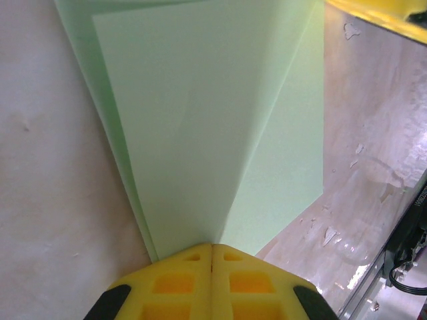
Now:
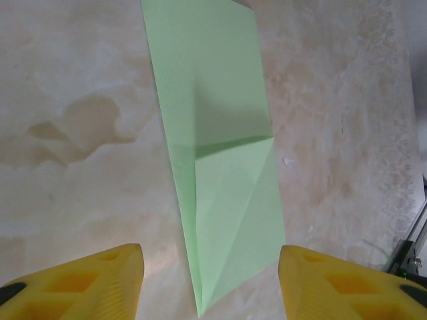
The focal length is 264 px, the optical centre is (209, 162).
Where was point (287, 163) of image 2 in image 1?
[349, 35]
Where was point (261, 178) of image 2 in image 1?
[305, 56]
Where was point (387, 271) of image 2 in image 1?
[416, 195]
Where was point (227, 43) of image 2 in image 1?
out of view
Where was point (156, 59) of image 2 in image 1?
out of view
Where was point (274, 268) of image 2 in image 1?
[305, 208]
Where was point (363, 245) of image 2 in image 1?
[406, 167]
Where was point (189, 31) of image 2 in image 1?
out of view
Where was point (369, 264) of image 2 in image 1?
[404, 190]
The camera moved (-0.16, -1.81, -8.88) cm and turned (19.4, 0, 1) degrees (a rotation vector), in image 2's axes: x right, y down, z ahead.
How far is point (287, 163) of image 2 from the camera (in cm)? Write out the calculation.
Match in image 1: (349, 35)
Lens distortion: small
With the camera's turn undone = (349, 35) rotated by (-19.4, 0, -1) degrees = (334, 131)
Shift in x = 334 - 287 = 47 px
Pixels from centre = 334 - 209 = 125 px
Depth = (focal length * move right - pixels from centre * move ahead) / shift = (264 * (-0.16) - 125 * (-8.88)) / 47 = (-42.24 - (-1110)) / 47 = 1067.76 / 47 = 22.7 cm
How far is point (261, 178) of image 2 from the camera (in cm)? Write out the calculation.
Match in image 1: (305, 56)
Lens distortion: small
With the camera's turn undone = (305, 56) rotated by (-19.4, 0, -1) degrees = (297, 149)
Shift in x = 297 - 261 = 36 px
Pixels from centre = 297 - 209 = 88 px
Depth = (focal length * move right - pixels from centre * move ahead) / shift = (264 * (-0.16) - 88 * (-8.88)) / 36 = (-42.24 - (-781.44)) / 36 = 739.2 / 36 = 20.5 cm
